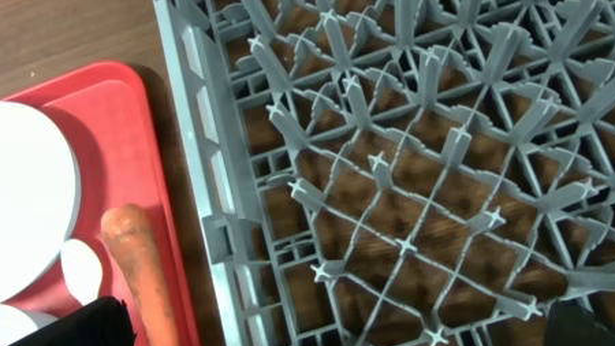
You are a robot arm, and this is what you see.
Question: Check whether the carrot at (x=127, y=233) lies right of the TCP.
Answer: No.

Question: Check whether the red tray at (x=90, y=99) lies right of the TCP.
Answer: No.

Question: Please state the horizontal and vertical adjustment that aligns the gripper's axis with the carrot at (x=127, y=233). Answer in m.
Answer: It's 0.162 m left and 0.125 m down.

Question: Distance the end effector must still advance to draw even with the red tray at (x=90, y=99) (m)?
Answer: About 0.328 m along the axis.

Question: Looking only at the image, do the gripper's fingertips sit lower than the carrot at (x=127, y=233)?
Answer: Yes.

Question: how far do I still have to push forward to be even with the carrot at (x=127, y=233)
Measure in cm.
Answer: 21.5 cm forward.

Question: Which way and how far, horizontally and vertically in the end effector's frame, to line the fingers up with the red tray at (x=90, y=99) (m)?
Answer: Shift 0.232 m left and 0.051 m down.

